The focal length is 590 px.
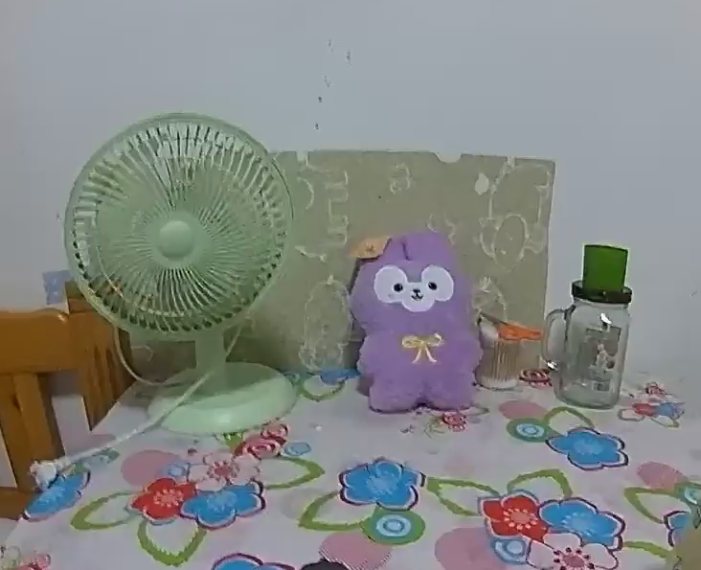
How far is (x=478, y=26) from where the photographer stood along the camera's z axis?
0.696 metres

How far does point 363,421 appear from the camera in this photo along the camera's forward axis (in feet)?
2.042

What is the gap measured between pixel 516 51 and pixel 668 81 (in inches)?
8.77

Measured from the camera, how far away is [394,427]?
602 millimetres

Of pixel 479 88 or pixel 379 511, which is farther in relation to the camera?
pixel 479 88

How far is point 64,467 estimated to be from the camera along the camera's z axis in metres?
0.521

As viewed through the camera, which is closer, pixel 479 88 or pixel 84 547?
pixel 84 547

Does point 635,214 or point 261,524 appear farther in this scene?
point 635,214

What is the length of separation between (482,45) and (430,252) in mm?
280

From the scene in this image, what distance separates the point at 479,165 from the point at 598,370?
11.62 inches

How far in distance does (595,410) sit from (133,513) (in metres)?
0.510

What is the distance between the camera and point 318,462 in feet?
1.748

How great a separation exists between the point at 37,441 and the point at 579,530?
0.737 m

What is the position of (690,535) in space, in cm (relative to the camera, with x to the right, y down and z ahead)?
(19.9, 13.8, 27.9)

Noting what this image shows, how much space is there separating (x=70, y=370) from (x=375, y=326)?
42.5 cm

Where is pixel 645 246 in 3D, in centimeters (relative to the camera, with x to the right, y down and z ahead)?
(40.7, -6.9, 75.2)

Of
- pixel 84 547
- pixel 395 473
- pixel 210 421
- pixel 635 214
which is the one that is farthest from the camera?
pixel 635 214

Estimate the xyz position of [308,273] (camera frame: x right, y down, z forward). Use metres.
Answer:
(-0.053, -0.015, 0.761)

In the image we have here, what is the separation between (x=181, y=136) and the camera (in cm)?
50.9

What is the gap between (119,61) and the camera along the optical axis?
697mm

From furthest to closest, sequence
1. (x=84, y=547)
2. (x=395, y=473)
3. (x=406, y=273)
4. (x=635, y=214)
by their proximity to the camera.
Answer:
(x=635, y=214) → (x=406, y=273) → (x=395, y=473) → (x=84, y=547)

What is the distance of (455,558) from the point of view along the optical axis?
1.269 ft

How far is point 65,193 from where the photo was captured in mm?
727
